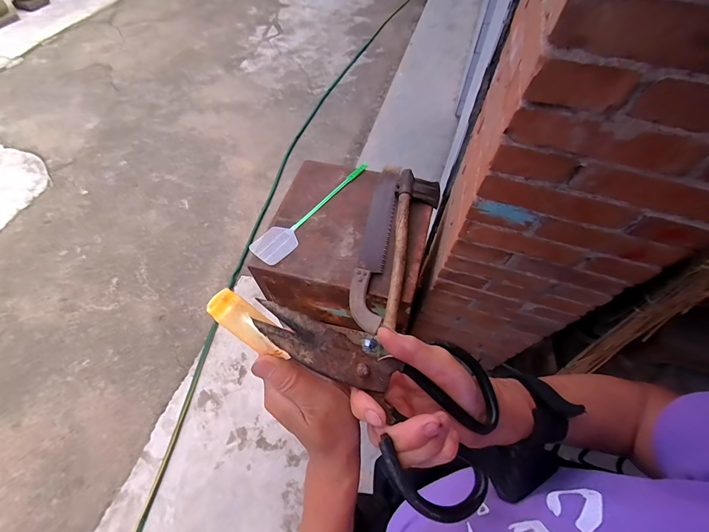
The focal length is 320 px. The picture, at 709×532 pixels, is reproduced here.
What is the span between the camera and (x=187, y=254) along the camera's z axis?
1721 millimetres

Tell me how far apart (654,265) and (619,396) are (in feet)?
1.40

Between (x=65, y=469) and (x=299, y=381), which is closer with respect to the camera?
(x=299, y=381)

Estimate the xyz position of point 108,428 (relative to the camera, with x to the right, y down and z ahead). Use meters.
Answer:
(-1.004, 0.662, 1.318)

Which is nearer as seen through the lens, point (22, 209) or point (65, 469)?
point (65, 469)

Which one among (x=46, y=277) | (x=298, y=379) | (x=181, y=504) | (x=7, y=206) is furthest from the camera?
(x=7, y=206)

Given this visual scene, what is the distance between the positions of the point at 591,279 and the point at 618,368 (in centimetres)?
59.3

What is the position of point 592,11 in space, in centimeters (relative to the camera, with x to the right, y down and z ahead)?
(23.5, -25.1, 31.9)

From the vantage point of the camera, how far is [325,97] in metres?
2.36

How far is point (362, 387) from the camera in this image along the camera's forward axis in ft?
0.71

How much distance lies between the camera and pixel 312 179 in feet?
3.30

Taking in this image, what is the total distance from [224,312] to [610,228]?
24.31 inches

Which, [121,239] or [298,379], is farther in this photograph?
[121,239]

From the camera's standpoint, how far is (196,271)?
1.66m

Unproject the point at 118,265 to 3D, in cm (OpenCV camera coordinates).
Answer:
(-123.3, -0.1, 169.2)

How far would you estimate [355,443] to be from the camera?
9.40 inches

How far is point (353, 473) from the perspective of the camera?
238 millimetres

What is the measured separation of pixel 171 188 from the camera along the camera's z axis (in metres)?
1.93

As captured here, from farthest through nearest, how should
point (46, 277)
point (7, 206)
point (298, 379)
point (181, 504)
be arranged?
point (7, 206), point (46, 277), point (181, 504), point (298, 379)

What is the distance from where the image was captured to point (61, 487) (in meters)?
1.21

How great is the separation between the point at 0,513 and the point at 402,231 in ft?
5.69

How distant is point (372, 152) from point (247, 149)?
815mm

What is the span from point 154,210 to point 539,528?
6.957ft
